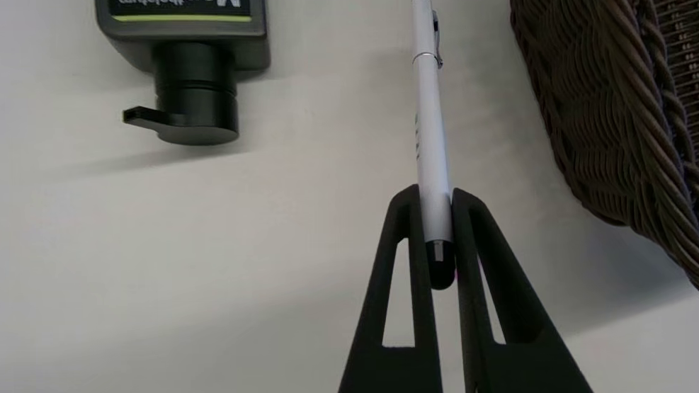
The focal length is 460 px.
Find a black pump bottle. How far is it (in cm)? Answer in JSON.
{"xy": [180, 9], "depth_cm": 17.7}
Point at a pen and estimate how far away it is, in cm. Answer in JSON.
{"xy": [435, 190], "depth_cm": 12.6}
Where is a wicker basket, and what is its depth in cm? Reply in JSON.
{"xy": [690, 53], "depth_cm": 26.3}
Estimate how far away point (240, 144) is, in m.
0.21
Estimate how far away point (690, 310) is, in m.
0.27
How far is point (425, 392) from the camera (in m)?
0.07
